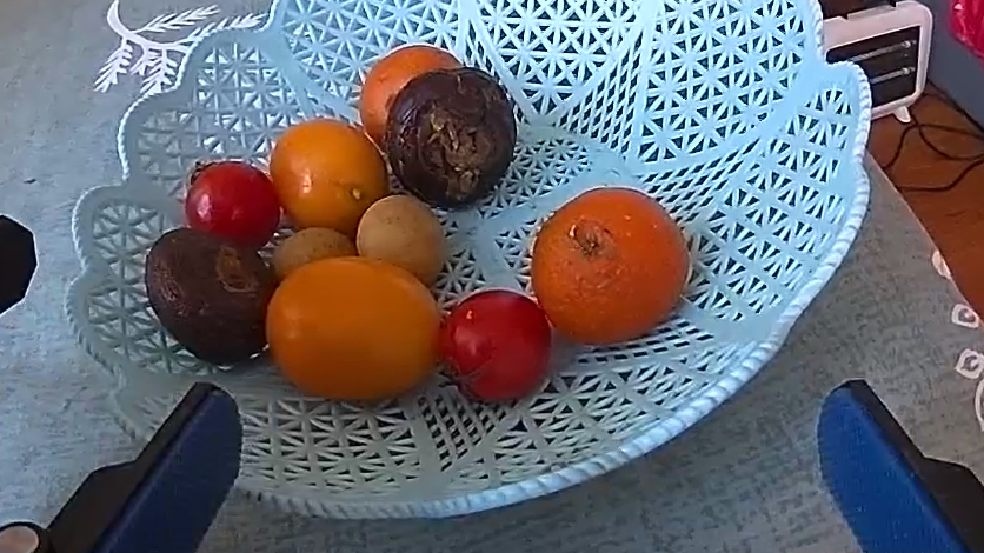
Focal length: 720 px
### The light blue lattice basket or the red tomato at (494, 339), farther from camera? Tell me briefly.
The light blue lattice basket is farther.

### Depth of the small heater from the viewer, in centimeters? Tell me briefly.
The depth is 120.1 cm.

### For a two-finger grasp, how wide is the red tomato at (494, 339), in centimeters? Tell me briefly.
That'd be about 2.6 cm.

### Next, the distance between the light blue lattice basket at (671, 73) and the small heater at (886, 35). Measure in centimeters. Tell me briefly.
I'd say 118.5 cm.

